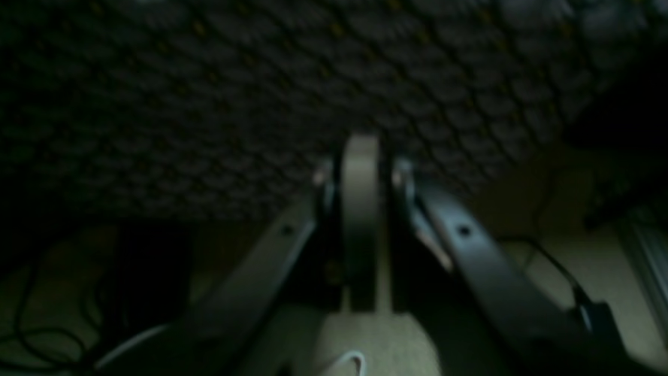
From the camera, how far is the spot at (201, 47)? 19.7 cm
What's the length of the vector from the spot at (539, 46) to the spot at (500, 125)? 14.9 cm
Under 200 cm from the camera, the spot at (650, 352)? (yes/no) yes
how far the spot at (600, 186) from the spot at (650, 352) 40.3 cm
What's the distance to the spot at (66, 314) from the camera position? 77.9 cm
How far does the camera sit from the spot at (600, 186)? 99.0 cm
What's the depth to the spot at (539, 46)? 17.9 cm
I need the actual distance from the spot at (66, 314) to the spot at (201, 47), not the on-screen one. 77.0 cm
